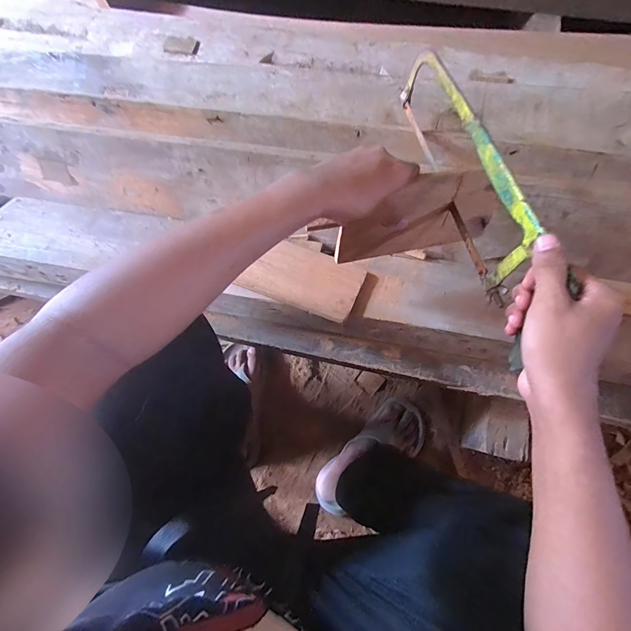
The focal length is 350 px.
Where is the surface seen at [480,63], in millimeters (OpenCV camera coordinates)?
(299, -454, 632)

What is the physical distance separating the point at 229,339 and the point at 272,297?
0.371 ft

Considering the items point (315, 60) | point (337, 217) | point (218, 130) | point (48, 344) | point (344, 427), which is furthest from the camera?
point (344, 427)

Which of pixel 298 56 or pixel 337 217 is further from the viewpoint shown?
pixel 298 56

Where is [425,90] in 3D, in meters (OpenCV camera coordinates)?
(0.182, -0.369, 0.576)

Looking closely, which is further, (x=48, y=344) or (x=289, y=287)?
(x=289, y=287)

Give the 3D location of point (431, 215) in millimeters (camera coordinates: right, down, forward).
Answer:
(149, -128, 449)

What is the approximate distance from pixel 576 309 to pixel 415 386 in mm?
529

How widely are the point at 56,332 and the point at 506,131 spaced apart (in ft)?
2.12

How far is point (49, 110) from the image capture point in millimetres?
613

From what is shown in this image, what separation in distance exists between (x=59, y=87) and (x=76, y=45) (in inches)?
6.88

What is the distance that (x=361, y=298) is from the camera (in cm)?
50.5

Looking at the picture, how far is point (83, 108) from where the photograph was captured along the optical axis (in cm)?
59.3

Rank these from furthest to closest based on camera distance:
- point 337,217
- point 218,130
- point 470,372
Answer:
point 218,130
point 470,372
point 337,217

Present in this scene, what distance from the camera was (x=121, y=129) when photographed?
1.912ft

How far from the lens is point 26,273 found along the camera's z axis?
566 millimetres

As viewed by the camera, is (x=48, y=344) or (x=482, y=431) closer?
(x=48, y=344)

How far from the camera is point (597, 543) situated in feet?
0.84

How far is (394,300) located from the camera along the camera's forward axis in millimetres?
504

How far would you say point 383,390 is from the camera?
0.80 meters

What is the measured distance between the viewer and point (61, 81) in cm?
66.6

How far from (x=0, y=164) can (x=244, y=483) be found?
2.297 ft

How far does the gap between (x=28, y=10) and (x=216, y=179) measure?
650mm
